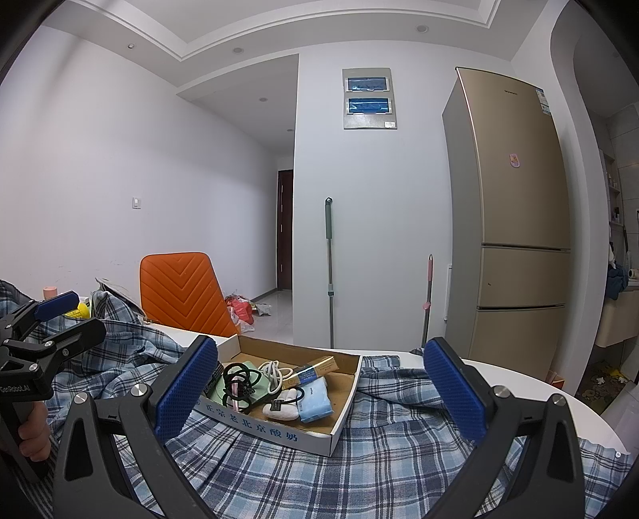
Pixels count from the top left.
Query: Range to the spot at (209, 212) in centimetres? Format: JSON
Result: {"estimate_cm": 253}
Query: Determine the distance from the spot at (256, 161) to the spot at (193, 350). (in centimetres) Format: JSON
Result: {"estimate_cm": 386}
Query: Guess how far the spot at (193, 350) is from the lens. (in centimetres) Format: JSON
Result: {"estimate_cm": 9}
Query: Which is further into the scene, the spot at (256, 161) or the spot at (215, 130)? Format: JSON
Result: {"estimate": "spot at (256, 161)"}
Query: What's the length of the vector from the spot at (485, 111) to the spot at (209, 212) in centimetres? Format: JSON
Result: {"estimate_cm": 266}
